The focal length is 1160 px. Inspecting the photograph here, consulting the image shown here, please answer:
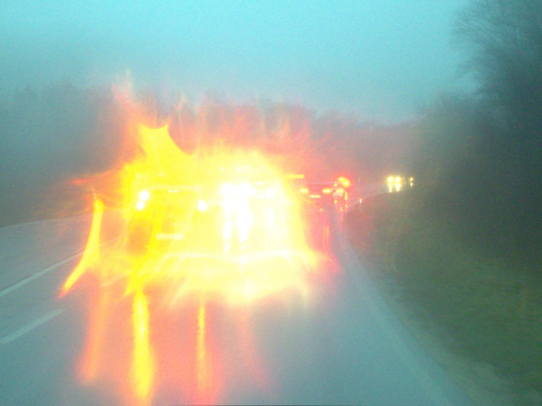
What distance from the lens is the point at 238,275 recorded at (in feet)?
69.1

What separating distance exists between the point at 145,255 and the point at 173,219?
83 centimetres

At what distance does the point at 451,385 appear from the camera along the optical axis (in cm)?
896

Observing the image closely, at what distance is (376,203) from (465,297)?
40.1m

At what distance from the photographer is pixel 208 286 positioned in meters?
21.0

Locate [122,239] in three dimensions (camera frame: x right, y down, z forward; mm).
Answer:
(-2678, 658, 20874)

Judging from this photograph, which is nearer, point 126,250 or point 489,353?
point 489,353

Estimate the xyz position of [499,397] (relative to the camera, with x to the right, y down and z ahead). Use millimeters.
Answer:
(1752, 1483, 8922)

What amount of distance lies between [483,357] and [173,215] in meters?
11.0

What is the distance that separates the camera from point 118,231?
68.2 feet

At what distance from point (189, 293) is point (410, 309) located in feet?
21.7

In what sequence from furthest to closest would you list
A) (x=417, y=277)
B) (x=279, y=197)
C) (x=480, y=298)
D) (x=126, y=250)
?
1. (x=279, y=197)
2. (x=126, y=250)
3. (x=417, y=277)
4. (x=480, y=298)

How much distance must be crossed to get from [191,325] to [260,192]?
51.3 metres

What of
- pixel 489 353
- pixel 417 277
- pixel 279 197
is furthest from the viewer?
pixel 279 197

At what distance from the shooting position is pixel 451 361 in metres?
10.4

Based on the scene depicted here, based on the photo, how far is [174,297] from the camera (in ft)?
68.7

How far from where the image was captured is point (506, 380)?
9824 millimetres

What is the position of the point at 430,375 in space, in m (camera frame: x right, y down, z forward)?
(1.29, 1.39, 9.42)

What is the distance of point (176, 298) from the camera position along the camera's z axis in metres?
20.9

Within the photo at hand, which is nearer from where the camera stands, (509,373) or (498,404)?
(498,404)

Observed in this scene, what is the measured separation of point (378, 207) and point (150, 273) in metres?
35.7

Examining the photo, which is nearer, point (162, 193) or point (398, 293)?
point (398, 293)

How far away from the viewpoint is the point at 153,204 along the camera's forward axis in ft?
69.0
